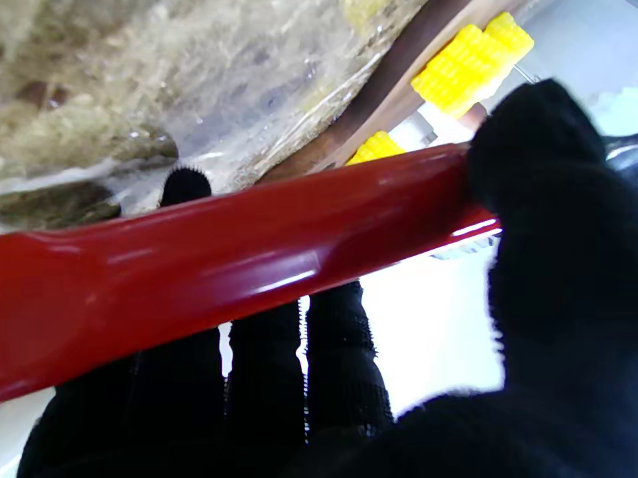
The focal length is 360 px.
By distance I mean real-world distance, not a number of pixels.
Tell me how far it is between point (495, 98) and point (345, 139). Around 68.1 cm
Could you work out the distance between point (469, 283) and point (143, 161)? Around 69.3 cm
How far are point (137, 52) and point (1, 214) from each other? Around 4.8 cm
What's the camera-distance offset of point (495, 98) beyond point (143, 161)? Around 68.9 cm
